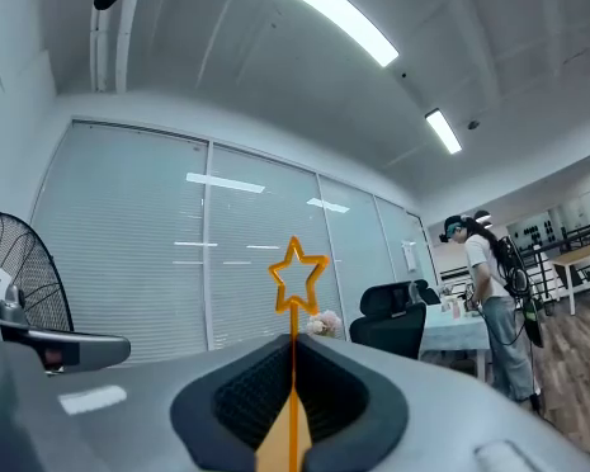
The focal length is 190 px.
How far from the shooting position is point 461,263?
3.484 metres

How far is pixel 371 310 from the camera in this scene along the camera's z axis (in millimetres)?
973

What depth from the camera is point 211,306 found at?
3.395 feet

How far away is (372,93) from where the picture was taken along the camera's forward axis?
2263mm

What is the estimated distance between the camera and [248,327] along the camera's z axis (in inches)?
43.73

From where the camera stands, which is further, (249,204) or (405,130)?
(405,130)

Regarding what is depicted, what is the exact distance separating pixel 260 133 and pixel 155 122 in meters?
0.954

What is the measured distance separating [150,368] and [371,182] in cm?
310.4

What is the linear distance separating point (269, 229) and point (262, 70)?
6.354 ft

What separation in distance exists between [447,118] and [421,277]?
2.907 meters

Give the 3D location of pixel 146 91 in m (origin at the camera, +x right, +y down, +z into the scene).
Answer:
(-1.265, -1.237, 1.170)

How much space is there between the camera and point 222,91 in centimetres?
164.7

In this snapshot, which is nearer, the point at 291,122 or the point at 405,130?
the point at 291,122

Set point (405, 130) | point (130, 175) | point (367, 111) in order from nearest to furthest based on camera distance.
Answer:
point (130, 175)
point (367, 111)
point (405, 130)

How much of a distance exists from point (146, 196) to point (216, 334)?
3.086 feet

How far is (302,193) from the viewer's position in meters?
1.778

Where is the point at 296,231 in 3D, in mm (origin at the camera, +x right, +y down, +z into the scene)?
(11, -37, 1579)

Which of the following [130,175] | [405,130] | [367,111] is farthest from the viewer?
[405,130]

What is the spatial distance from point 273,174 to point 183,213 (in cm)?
84.6

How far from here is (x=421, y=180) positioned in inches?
152.72

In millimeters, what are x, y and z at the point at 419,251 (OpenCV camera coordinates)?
(2283, 285, 3158)

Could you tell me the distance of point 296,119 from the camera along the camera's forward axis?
2.185 metres

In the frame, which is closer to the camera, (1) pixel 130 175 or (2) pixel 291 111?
(1) pixel 130 175
